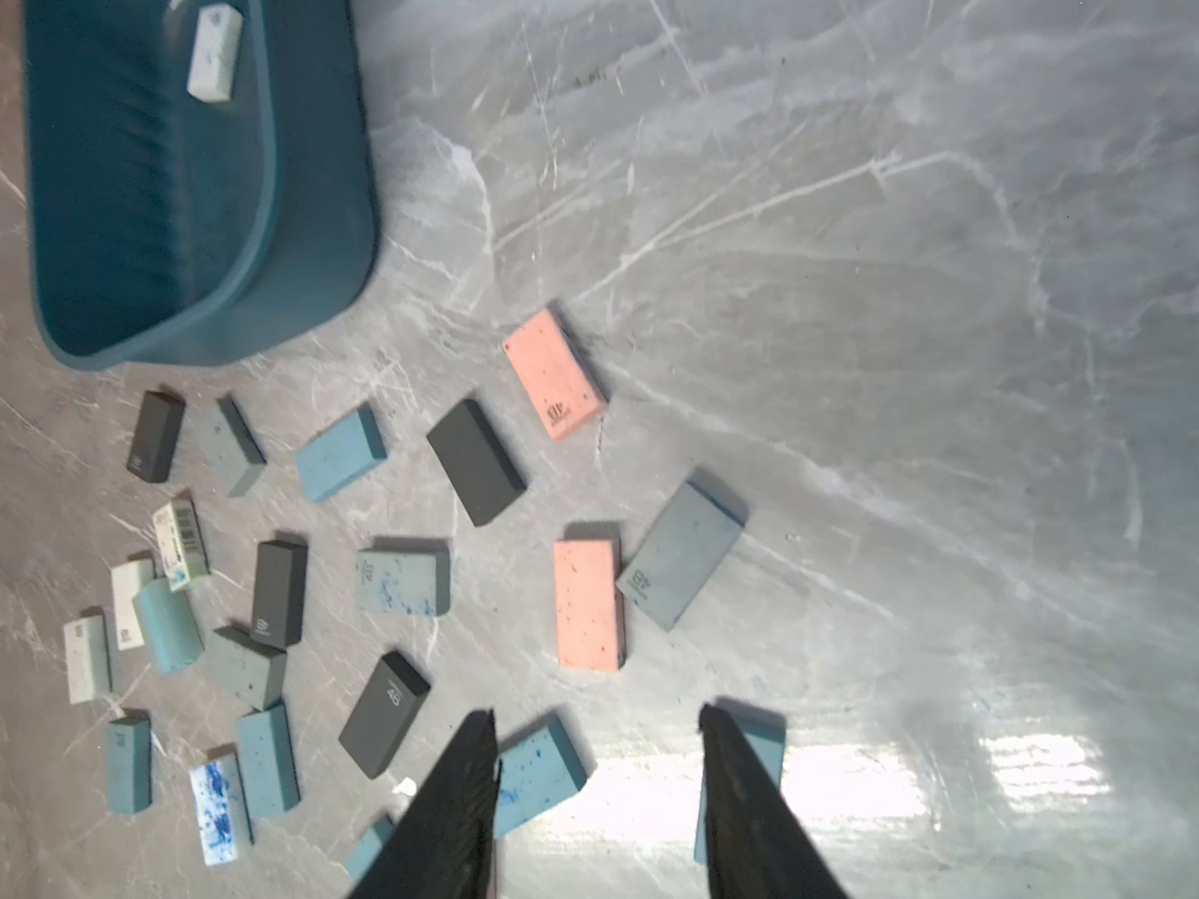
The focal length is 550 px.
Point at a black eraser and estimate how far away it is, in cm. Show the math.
Pixel: (467, 446)
Opposite edges: (447, 414), (503, 510)
Span in pixels = sqrt((503 - 447)^2 + (510 - 414)^2) = 111 px
Actual span: about 4.6 cm
Depth = focal length * actual span / span in pixels = 550 * 4.6 / 111 = 22.8 cm
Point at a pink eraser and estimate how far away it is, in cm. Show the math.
Pixel: (564, 395)
Opposite edges: (522, 327), (581, 425)
Span in pixels = sqrt((581 - 522)^2 + (425 - 327)^2) = 114 px
Actual span: about 4.5 cm
Depth = focal length * actual span / span in pixels = 550 * 4.5 / 114 = 21.7 cm
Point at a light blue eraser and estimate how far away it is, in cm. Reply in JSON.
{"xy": [342, 452], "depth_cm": 25.4}
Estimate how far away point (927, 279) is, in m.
0.18
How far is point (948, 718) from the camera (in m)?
0.17
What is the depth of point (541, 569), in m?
0.22
